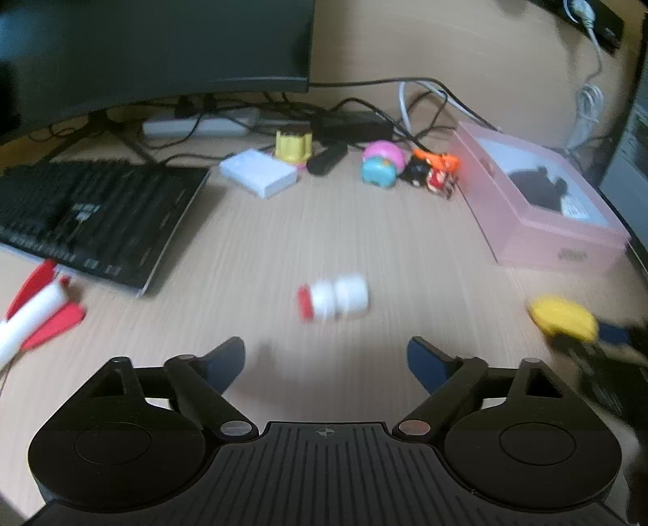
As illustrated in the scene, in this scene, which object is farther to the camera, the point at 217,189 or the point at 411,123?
the point at 411,123

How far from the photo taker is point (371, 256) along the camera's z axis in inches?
9.87

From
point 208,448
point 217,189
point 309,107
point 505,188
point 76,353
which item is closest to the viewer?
point 208,448

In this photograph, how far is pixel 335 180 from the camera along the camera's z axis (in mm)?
328

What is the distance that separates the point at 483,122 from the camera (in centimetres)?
38.4

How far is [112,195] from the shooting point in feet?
0.728

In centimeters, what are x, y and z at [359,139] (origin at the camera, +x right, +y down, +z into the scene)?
(4.8, -17.6, 39.4)

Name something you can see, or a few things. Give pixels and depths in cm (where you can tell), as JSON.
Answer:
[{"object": "black keyboard", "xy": [89, 219], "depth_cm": 20.9}, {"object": "red-finned white rocket", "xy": [33, 316]}, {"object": "monitor", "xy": [154, 53], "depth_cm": 24.7}, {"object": "red cap", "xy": [305, 303], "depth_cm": 19.1}]

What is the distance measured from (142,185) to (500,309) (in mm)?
326

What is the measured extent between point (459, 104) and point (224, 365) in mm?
440

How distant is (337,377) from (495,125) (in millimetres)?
478

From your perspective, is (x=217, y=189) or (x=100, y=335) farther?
(x=217, y=189)

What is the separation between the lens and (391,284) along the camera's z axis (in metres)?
0.232

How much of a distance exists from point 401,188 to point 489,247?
0.388ft

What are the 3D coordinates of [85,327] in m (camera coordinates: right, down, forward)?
(-0.186, 0.047, 0.178)

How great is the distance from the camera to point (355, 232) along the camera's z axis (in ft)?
0.887

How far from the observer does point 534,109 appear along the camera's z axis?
37.6cm

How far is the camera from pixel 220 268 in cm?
23.0
